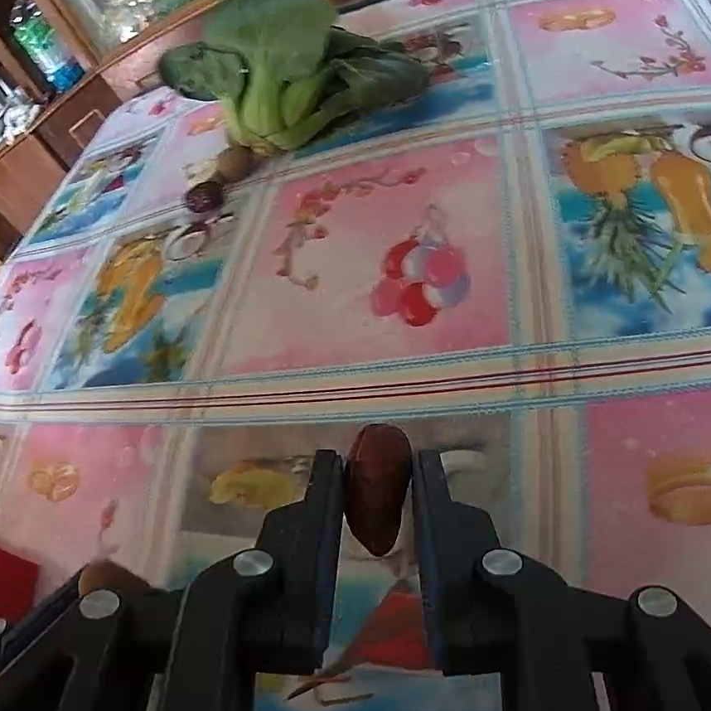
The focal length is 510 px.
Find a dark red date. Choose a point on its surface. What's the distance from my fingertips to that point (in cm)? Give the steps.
Where the fingertips would meet: pixel (380, 473), depth ≈ 12.9 cm
Dark red date: pixel (376, 494), depth ≈ 11.1 cm
Ahead = object depth − fingertip depth = 11.1 − 12.9 = -1.8 cm
Right of the fingertips ≈ -0.1 cm
Down from the fingertips ≈ 0.0 cm
Total distance = √(ahead² + right² + down²) = √((-1.8)² + (-0.1)² + 0.0²) = 1.8 cm
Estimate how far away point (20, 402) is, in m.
0.260
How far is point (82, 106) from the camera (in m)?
1.087
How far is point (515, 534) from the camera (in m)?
0.129
